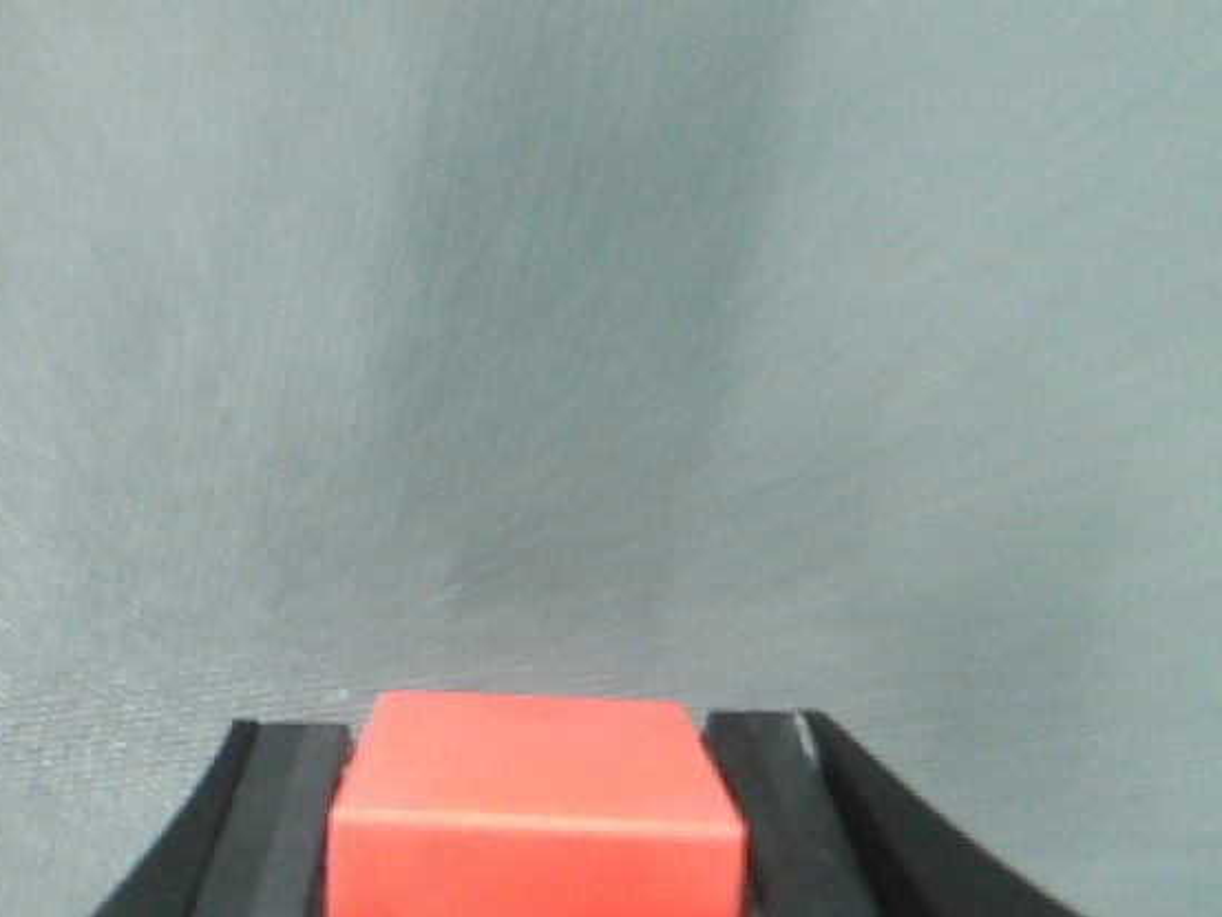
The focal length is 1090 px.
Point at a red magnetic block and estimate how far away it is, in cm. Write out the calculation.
Location: (538, 851)
Endpoints: (328, 876), (743, 876)
Size in the image = 743 − 328 = 415 px
Real size ≈ 3.4 cm
Distance from the camera = focal length × real size / size in the image = 1090 × 3.4 / 415 = 8.9 cm
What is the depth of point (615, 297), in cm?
18.4
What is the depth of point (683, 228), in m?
0.18
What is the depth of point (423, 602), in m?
0.18
